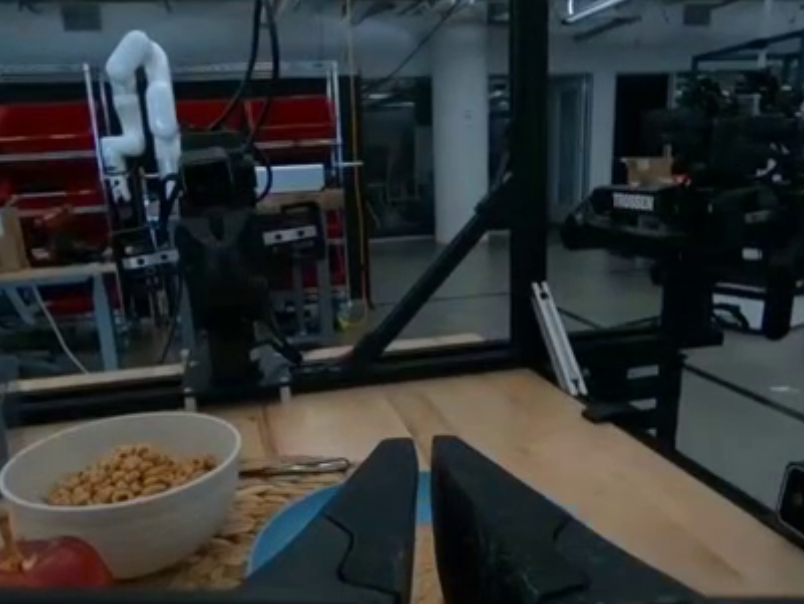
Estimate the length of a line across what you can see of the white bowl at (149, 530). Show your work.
True size ≈ 12.6 cm
Edge pixels: (9, 503), (236, 489)
Apparent size = √((236 − 9)² + (503 − 489)²) = 227 px
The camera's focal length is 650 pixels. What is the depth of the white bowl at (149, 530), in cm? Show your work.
Depth = focal length × true size ÷ apparent size = 650 × 12.6 ÷ 227 = 36.1 cm
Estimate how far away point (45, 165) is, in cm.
441.5
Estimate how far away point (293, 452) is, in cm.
61.9
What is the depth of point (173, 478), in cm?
43.0
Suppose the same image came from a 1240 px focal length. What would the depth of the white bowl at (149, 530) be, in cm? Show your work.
Depth = focal length × true size ÷ apparent size = 1240 × 12.6 ÷ 227 = 68.8 cm
